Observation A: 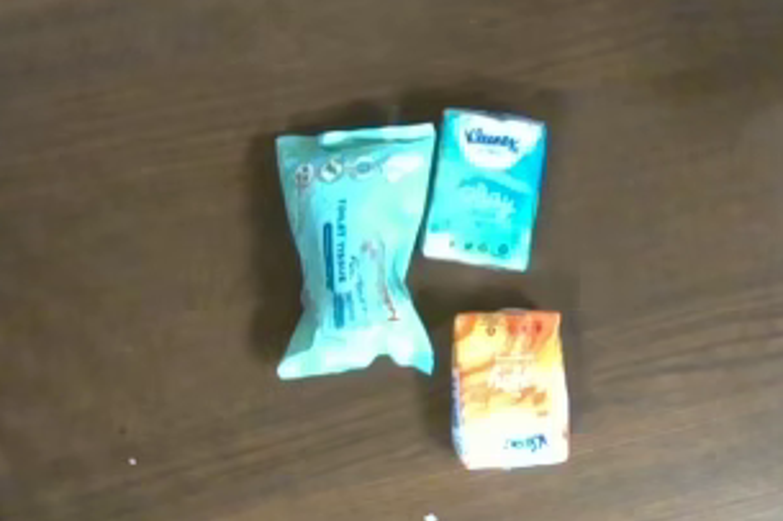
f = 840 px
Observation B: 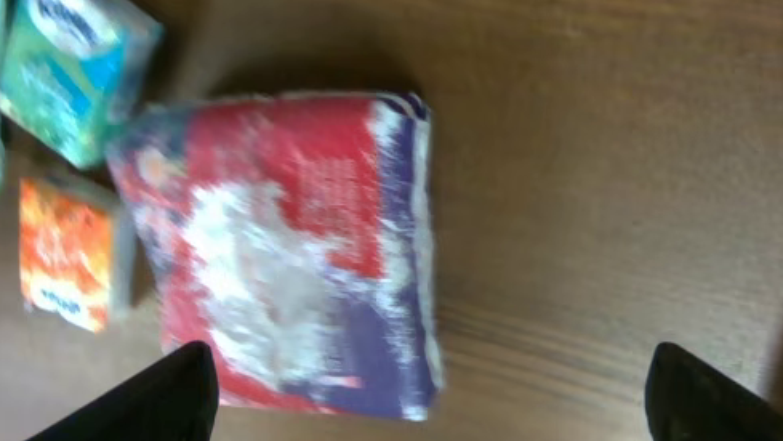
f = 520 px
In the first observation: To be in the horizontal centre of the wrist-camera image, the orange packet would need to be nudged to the left.
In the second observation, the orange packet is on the left.
